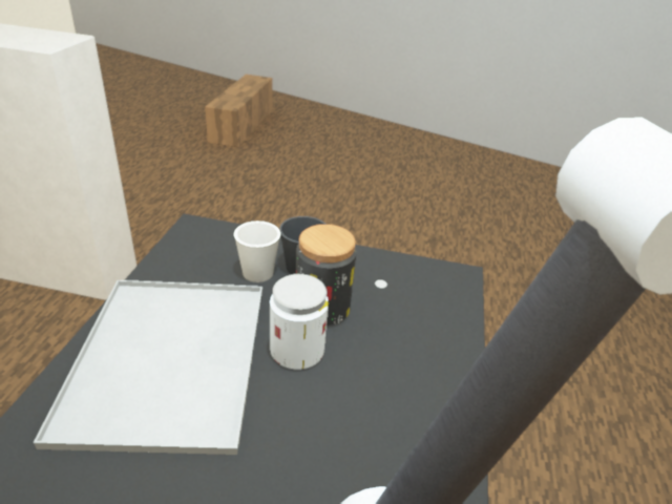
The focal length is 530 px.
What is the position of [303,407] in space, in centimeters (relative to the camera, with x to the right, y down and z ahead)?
(-4.2, 20.5, 69.4)

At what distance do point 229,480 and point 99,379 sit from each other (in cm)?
23.7

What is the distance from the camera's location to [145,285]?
0.862 m

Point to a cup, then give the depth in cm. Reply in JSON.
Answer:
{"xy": [257, 256], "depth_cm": 85.9}

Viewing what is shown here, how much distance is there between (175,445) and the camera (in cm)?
62.2

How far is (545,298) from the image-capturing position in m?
0.255

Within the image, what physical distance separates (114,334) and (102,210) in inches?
56.03

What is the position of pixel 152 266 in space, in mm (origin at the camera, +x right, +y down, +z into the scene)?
(-318, 25, 916)

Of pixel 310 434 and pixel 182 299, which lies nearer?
pixel 310 434

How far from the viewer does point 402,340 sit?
809 millimetres

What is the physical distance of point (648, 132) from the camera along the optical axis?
232 mm

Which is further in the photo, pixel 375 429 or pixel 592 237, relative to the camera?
pixel 375 429

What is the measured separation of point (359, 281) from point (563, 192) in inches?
26.50

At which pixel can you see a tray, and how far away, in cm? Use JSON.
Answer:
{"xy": [160, 372], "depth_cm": 72.2}

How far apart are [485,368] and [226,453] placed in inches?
17.39

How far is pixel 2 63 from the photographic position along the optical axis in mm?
1679

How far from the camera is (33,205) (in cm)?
199.1

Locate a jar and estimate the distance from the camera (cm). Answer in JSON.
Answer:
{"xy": [329, 266], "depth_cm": 75.1}

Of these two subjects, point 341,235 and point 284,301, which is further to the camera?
point 341,235

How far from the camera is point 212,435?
25.51 inches
